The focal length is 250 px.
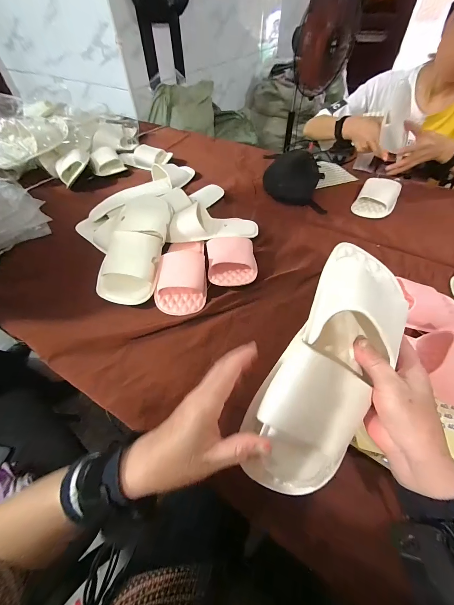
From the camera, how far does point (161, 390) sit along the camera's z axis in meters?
0.387

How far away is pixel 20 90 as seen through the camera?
190.0 cm

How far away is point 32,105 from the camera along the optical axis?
2.753ft

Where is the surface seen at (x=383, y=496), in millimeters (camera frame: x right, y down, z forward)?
(186, 232, 298)

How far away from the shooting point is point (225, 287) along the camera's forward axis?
0.487 metres

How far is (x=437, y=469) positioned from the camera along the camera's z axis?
0.204m

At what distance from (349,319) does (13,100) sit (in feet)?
3.842

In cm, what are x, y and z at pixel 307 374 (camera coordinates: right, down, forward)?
(7.3, 6.6, 22.7)

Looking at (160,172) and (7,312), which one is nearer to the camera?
(7,312)

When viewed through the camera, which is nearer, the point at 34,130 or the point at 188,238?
the point at 188,238

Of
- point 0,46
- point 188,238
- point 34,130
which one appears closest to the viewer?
point 188,238

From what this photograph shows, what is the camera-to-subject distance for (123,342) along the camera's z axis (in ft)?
1.379

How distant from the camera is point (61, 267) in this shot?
0.695 metres

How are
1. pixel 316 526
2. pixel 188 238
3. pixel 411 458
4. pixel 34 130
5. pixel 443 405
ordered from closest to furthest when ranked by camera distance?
pixel 411 458, pixel 316 526, pixel 443 405, pixel 188 238, pixel 34 130

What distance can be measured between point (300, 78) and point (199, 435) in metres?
2.252

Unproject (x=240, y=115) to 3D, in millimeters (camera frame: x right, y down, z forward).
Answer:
(99, -1333, 1783)

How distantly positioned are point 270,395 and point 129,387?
23.9cm

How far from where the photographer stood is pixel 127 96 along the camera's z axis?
5.667ft

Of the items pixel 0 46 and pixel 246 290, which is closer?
pixel 246 290

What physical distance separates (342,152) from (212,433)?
4.168 ft

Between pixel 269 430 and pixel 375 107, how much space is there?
3.573 feet

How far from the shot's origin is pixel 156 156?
86.5cm

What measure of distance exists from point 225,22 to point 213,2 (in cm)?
18.4
